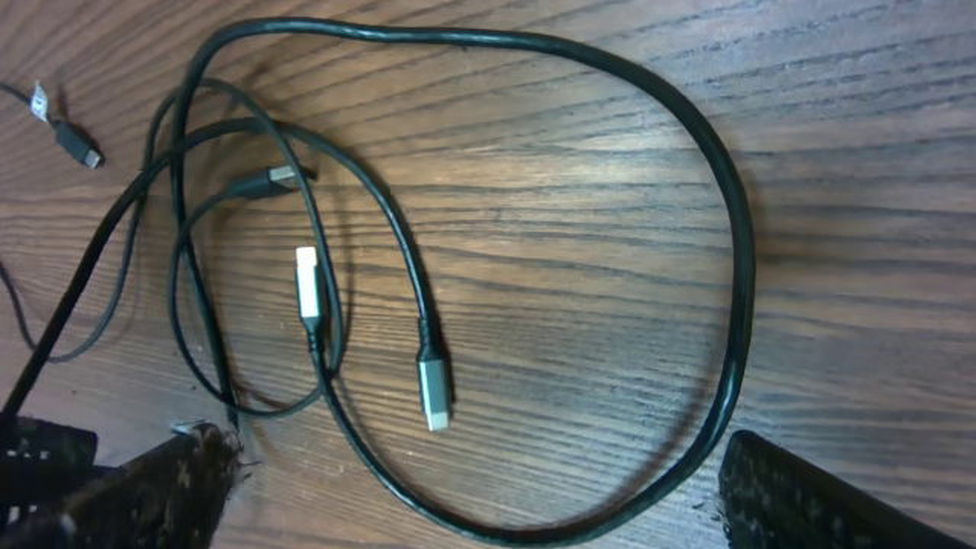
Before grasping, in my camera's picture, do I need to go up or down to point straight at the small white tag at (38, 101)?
up
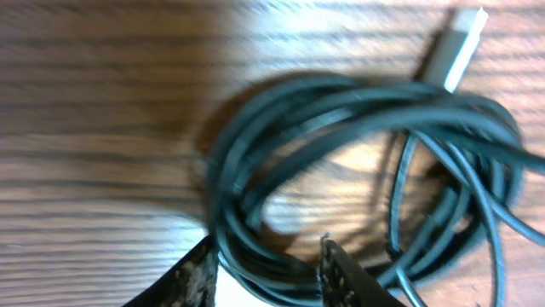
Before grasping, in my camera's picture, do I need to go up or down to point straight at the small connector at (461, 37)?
up
